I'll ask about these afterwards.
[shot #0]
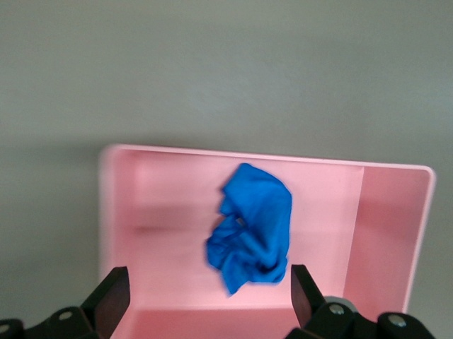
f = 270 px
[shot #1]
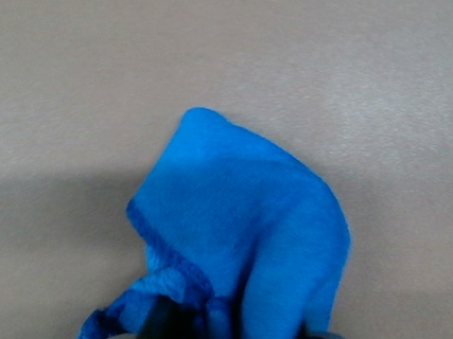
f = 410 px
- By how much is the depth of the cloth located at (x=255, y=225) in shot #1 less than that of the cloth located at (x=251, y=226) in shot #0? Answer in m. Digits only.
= 0.201
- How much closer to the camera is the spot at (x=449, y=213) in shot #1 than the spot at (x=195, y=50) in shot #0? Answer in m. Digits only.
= 0.165
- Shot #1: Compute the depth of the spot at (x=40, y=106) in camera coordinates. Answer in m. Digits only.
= 0.165
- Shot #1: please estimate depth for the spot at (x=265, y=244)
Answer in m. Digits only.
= 0.132
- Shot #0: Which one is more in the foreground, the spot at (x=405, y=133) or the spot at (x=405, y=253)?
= spot at (x=405, y=253)
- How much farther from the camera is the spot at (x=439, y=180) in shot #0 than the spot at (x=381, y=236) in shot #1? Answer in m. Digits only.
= 0.237
